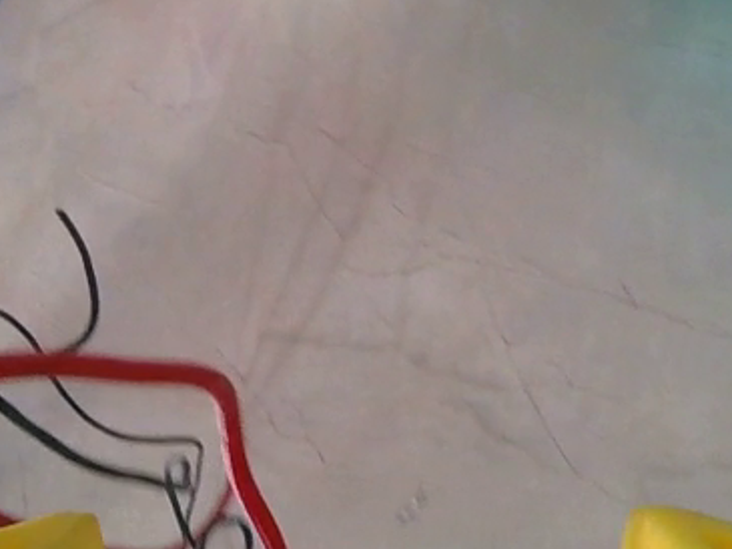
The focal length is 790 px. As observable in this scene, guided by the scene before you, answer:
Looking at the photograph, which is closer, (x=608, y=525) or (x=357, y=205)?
(x=608, y=525)

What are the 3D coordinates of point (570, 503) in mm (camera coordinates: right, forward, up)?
(56, 218, -63)

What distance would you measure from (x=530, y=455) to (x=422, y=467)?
0.118 ft

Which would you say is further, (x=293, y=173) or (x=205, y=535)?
(x=293, y=173)

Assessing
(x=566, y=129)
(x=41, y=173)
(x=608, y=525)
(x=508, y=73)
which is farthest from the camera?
(x=41, y=173)

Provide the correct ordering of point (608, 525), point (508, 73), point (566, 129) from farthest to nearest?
point (508, 73) → point (566, 129) → point (608, 525)

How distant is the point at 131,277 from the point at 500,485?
0.684 ft

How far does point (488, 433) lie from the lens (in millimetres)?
238

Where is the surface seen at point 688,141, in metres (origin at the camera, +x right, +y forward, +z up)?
(0.095, 0.233, 0.039)

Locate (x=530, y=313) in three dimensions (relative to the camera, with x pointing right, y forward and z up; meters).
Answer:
(0.050, 0.244, -0.012)

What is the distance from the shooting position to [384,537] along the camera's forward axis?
0.810ft

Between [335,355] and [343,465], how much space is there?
0.128 feet

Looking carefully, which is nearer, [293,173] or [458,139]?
[458,139]

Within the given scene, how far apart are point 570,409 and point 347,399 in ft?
0.258

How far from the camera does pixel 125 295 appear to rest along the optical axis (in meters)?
0.362

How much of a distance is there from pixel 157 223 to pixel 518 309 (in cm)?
19.2

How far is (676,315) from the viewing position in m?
0.219

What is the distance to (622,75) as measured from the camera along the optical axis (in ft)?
0.830

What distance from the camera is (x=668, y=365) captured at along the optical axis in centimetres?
21.5

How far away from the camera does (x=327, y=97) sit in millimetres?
329

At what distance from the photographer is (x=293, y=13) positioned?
1.185 ft

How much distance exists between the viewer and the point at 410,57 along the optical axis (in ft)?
1.015

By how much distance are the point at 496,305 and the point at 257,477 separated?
0.106 metres
